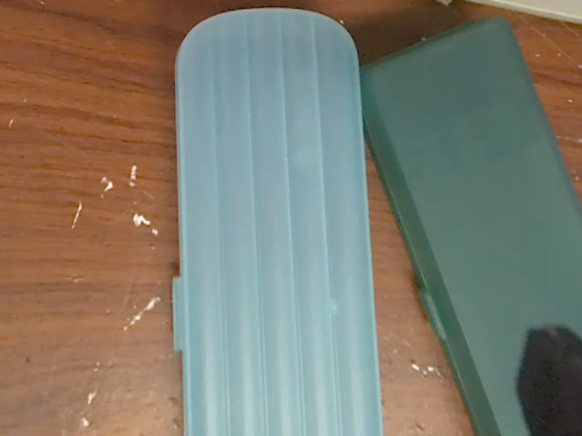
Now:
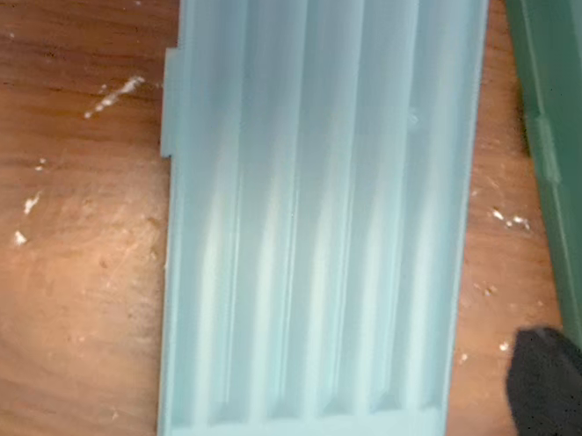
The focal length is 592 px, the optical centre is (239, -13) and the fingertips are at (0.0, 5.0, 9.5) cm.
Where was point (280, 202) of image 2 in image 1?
[253, 374]
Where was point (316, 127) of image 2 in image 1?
[270, 318]
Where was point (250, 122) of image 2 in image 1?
[228, 320]
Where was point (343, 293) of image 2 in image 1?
out of view
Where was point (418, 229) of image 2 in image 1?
[349, 383]
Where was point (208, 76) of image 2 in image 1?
[200, 292]
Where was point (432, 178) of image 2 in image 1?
[352, 345]
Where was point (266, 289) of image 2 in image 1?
out of view
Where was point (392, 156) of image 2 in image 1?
[322, 332]
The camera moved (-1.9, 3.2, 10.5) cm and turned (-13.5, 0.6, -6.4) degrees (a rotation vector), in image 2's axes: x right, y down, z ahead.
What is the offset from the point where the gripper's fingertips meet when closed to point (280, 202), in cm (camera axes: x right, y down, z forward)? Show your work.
In image 1: (253, 374)
Lens distortion: small, but non-square pixels can throw off triangulation
Depth by eye: about 14.3 cm
Right of the camera: about 1.0 cm
Down from the camera: about 4.8 cm
Offset = (right, down, depth) - fingertips = (1.0, 4.8, 14.3) - (0.0, 5.0, 9.5) = (1.0, -0.2, 4.8) cm
Is that point where the fingertips would close? no
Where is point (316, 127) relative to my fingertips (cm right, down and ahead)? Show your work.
In image 1: (270, 318)
Lens distortion: small, but non-square pixels can throw off triangulation
Depth by eye: about 14.3 cm
Right of the camera: about 1.9 cm
Down from the camera: about 3.2 cm
Offset = (right, down, depth) - fingertips = (1.9, 3.2, 14.3) - (0.0, 5.0, 9.5) = (1.9, -1.8, 4.8) cm
Is that point where the fingertips would close? no
